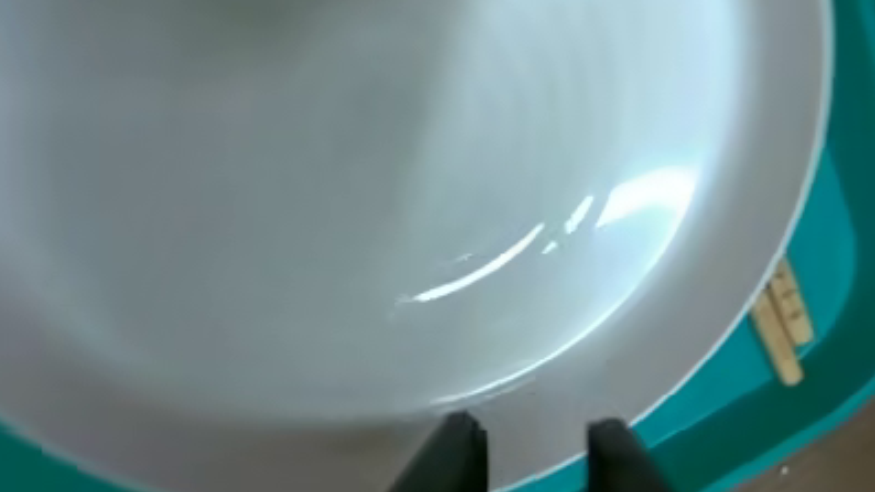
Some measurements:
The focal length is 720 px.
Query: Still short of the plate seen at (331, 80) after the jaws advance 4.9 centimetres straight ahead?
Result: yes
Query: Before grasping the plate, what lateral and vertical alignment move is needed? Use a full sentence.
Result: To line the gripper up with the plate, it should move 4.2 centimetres to the left and 2.9 centimetres up.
